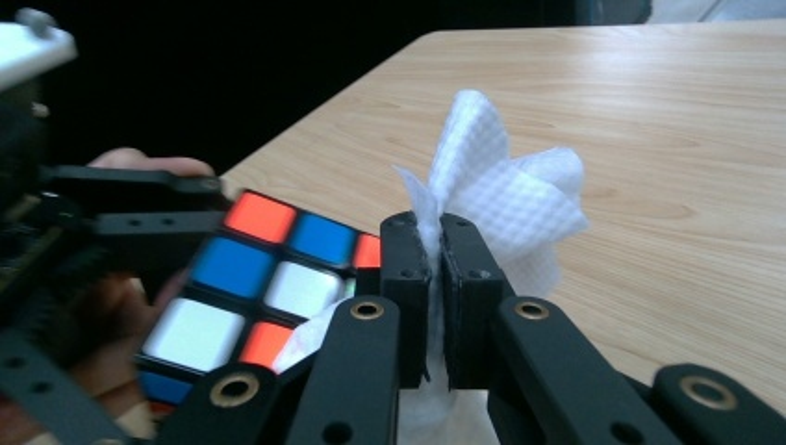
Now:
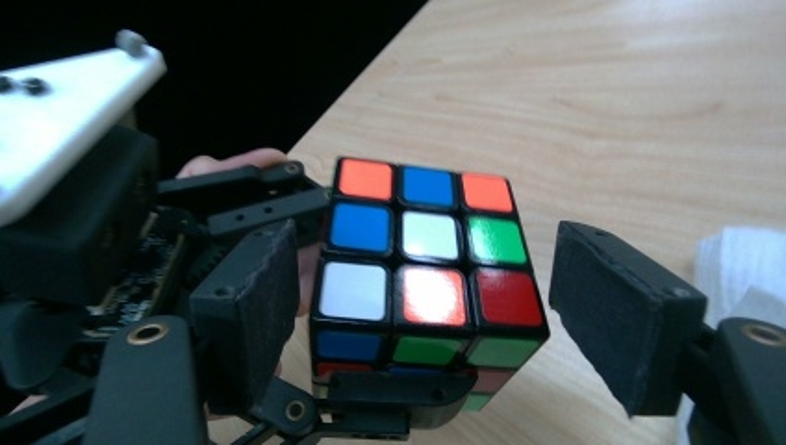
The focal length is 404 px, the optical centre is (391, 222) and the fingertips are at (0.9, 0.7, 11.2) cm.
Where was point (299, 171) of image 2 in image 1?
[217, 188]
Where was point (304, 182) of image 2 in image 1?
[220, 201]
